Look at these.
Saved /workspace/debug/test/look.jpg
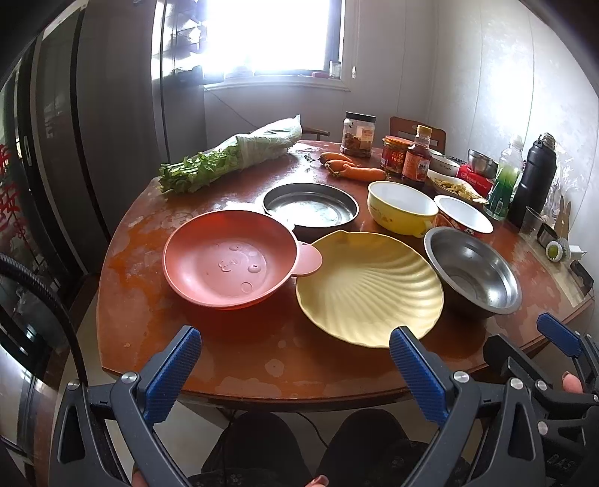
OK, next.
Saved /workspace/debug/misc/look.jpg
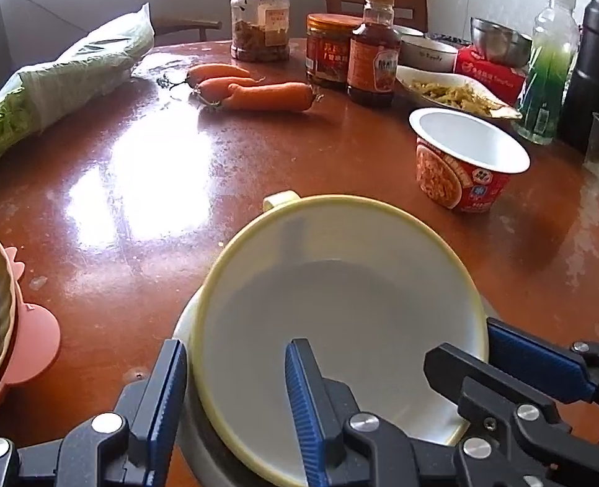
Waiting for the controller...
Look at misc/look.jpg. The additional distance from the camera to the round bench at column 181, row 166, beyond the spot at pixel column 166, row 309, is 4 inches.
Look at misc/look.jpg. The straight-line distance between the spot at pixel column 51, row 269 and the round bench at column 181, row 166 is 6 inches.
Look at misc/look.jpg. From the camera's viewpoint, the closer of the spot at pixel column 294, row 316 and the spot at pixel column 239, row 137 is the spot at pixel column 294, row 316.
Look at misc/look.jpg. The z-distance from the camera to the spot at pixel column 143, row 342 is 7 inches.
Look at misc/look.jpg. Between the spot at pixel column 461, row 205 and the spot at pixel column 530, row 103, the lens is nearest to the spot at pixel column 461, row 205.
